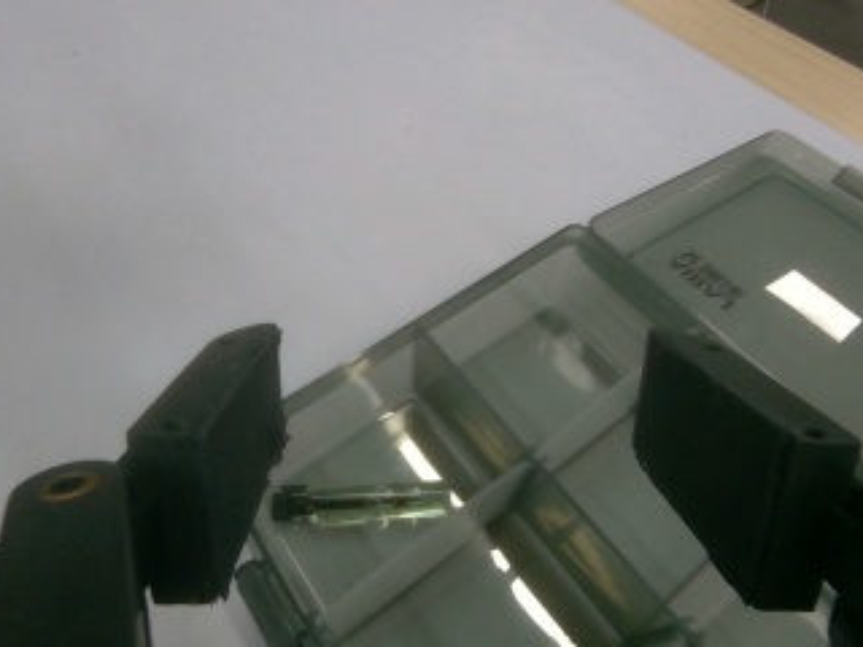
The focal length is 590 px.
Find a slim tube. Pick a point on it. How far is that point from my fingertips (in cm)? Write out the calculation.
Where the fingertips would meet: pixel (452, 357), depth ≈ 11.2 cm
Slim tube: pixel (365, 505), depth ≈ 17.3 cm
Forward = object depth − fingertip depth = 17.3 − 11.2 = 6.1 cm
Right of the fingertips ≈ -2.1 cm
Down from the fingertips ≈ 4.7 cm
Straight-line distance = √(forward² + right² + down²) = √(6.1² + (-2.1)² + 4.7²) = 8.0 cm
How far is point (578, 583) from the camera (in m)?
0.162
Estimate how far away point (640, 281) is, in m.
0.171
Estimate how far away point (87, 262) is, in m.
0.223
